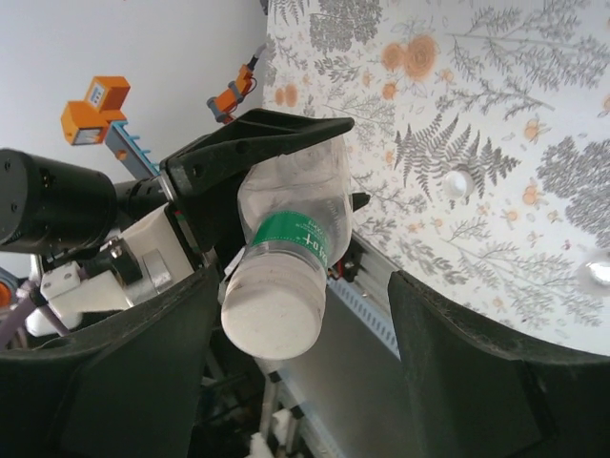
measured fingertip distance to the white cap at column 274, row 320	2.0 cm.
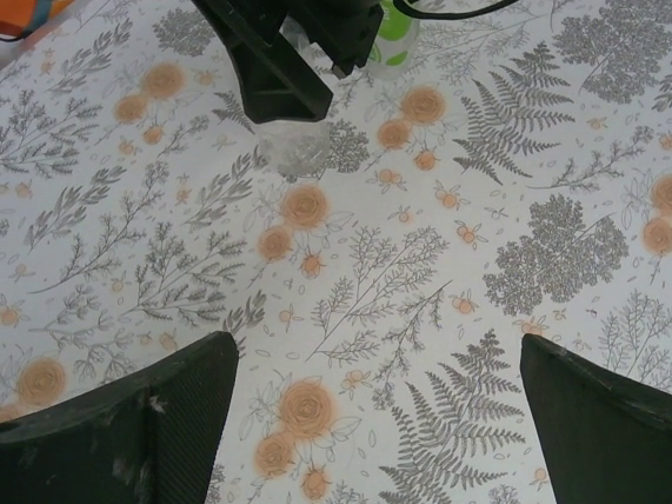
measured fingertip distance to the green-tinted bottle at column 397, row 35	32.2 cm.
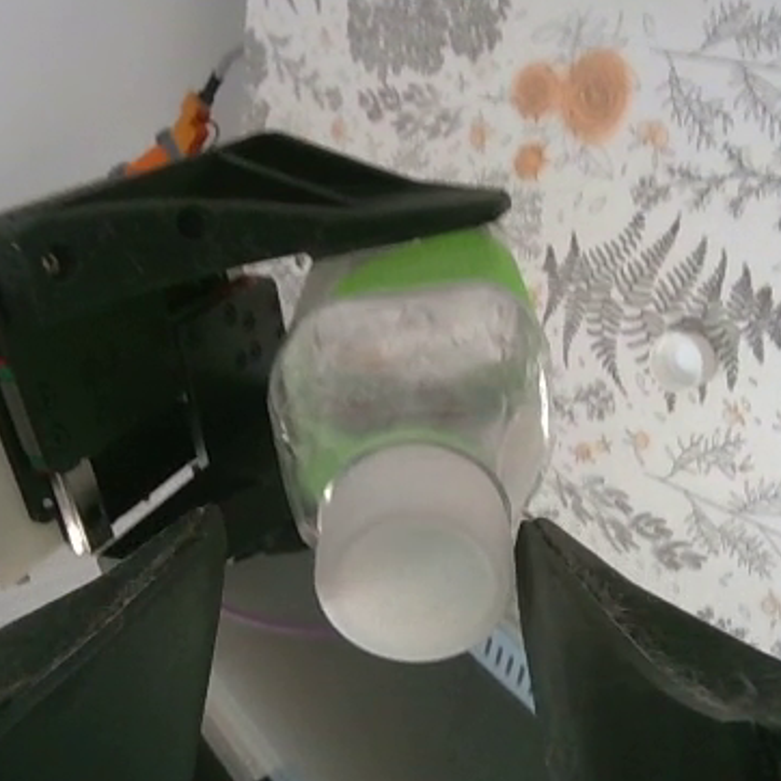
measured fingertip distance to the white bottle cap at column 408, row 581	1.9 cm.
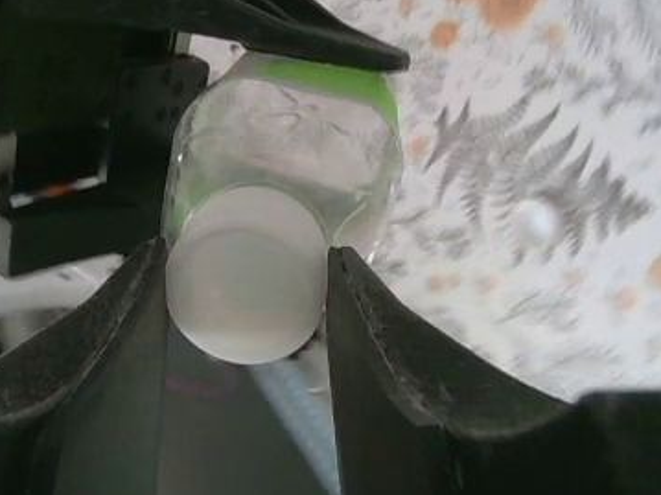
measured fingertip distance to the round white plastic screw cap at column 243, row 273	1.6 cm.
